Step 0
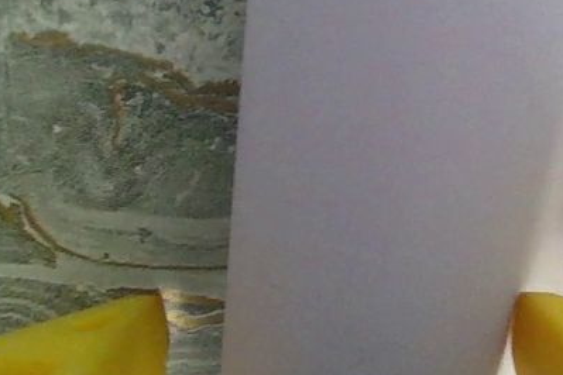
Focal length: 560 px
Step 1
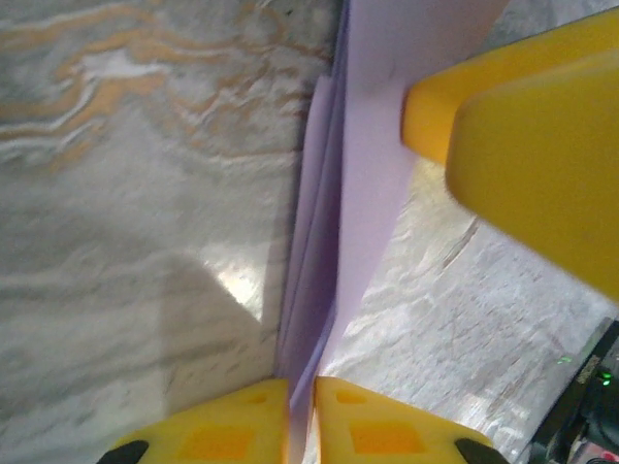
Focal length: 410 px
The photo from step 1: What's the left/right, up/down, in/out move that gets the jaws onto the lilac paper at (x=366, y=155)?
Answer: 0.015 metres right, then 0.051 metres up, then 0.022 metres forward
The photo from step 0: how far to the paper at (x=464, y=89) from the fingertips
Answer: Approx. 0.045 metres
